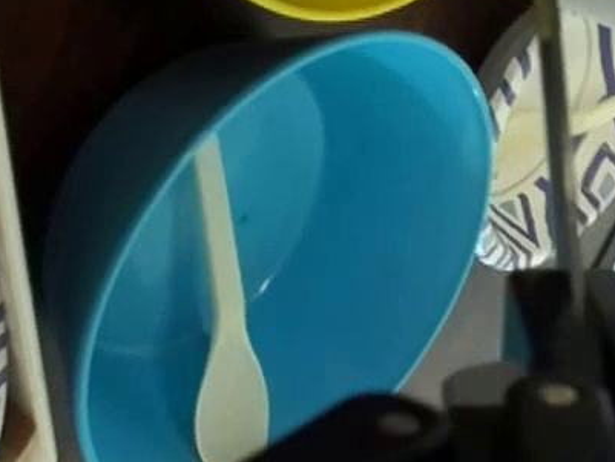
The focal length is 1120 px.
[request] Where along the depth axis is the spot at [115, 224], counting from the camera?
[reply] About 11.6in
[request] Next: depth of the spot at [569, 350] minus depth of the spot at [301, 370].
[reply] About -11.1in
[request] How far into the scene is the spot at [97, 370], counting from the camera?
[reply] About 14.9in
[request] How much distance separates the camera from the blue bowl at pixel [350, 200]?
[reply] About 16.9in
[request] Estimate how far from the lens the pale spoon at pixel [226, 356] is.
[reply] About 15.1in
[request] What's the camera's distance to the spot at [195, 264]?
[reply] About 15.6in
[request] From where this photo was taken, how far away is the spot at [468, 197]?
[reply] About 16.0in
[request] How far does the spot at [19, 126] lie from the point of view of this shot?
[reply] About 13.0in
